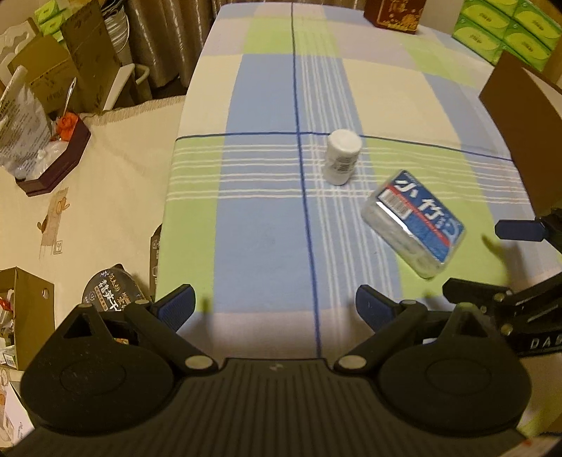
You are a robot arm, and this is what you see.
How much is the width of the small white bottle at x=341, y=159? Approximately 1.0 inches
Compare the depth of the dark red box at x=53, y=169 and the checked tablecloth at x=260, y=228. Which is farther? The dark red box
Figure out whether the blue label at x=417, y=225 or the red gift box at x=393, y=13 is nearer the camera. The blue label
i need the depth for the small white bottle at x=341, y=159 Approximately 7.8 inches
